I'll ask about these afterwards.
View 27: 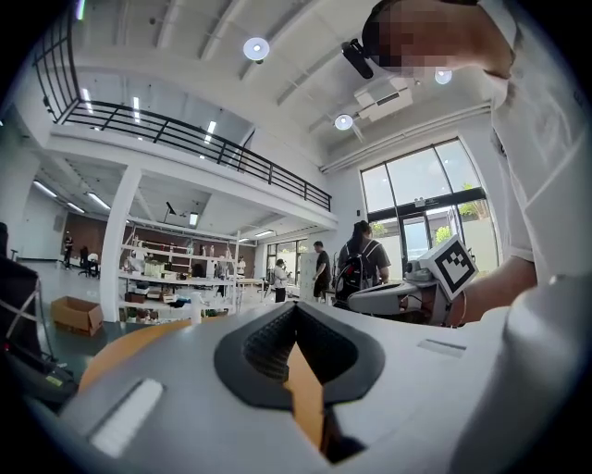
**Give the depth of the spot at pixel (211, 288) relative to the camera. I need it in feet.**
~18.7 ft.

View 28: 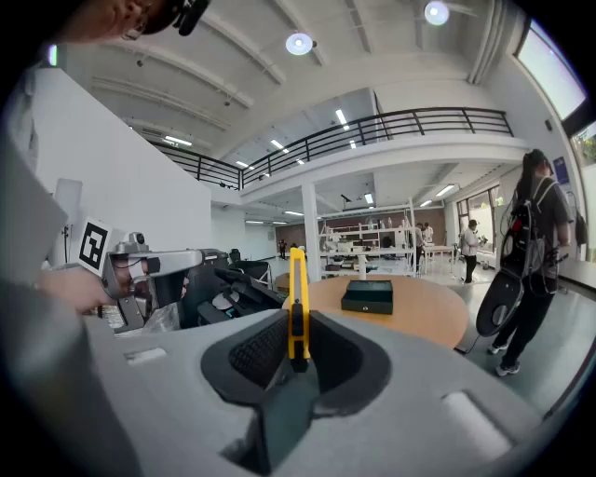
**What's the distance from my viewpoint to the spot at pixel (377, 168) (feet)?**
~7.5 ft.

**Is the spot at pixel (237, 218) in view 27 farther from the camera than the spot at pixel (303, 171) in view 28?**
Yep.

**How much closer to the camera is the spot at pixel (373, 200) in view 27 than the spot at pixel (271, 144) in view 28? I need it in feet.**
5.1 ft.

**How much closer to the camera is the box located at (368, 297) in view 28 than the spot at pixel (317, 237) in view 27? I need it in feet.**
15.0 ft.

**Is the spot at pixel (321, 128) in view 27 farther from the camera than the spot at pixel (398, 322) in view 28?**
Yep.

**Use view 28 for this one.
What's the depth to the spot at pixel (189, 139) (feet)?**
~13.4 ft.

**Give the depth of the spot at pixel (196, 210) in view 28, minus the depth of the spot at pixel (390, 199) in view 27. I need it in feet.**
-6.6 ft.

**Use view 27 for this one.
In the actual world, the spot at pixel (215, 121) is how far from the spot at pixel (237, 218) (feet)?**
~11.2 ft.

